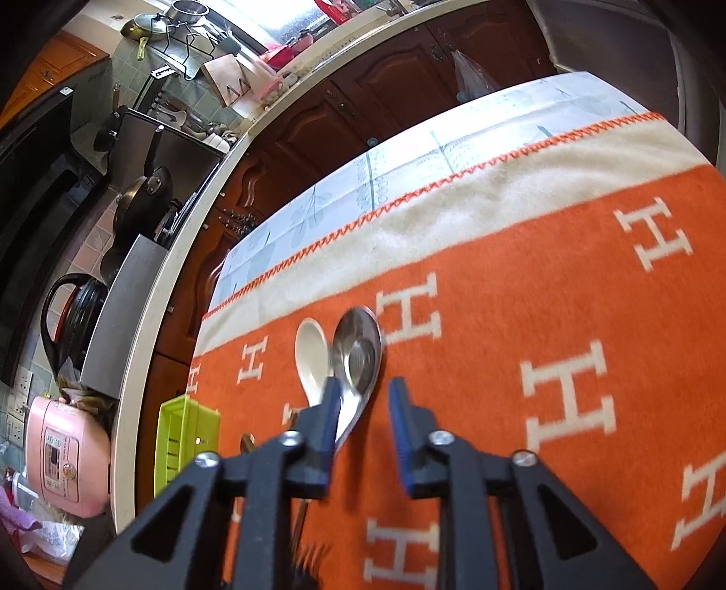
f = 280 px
**Question:** does the white spoon @ (313, 359) exceed 20 inches in distance from the camera
**Answer:** nope

**Question:** Estimate depth: the small steel spoon @ (358, 359). Don't use digits.
**Answer:** seven inches

**Question:** depth of the spot at (315, 165)
Don't use digits.
**Answer:** thirty-seven inches

